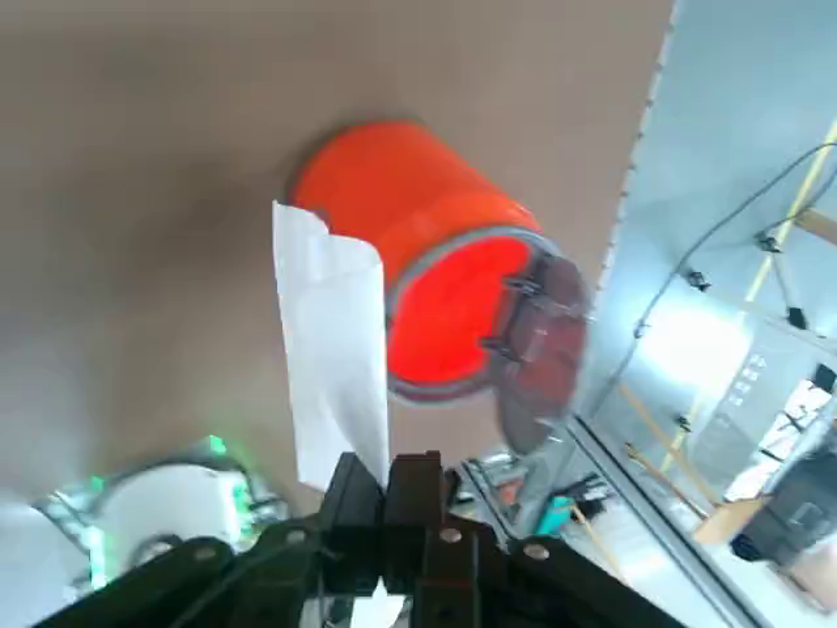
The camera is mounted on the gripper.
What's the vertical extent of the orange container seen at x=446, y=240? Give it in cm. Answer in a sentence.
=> As it sits, the orange container seen at x=446, y=240 is 20.4 cm tall.
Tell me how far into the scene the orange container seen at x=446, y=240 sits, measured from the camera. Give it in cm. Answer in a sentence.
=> Seen from the camera, the orange container seen at x=446, y=240 lies at a depth of 32.6 cm.
